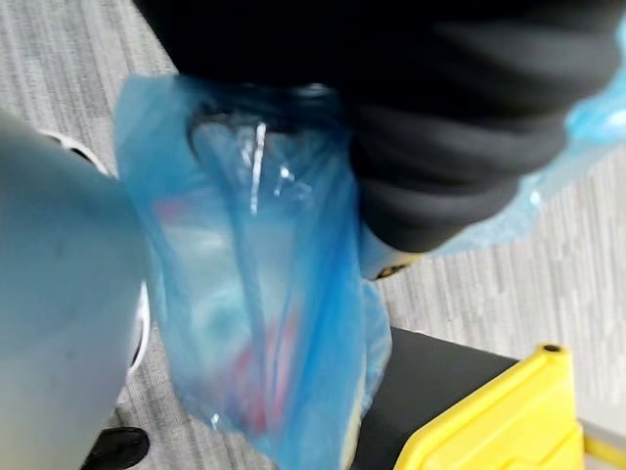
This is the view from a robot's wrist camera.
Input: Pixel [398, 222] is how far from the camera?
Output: 6.8 cm
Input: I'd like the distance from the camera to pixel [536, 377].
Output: 34.7 cm
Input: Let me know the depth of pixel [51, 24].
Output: 46.5 cm
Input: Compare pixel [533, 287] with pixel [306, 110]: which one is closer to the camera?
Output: pixel [306, 110]
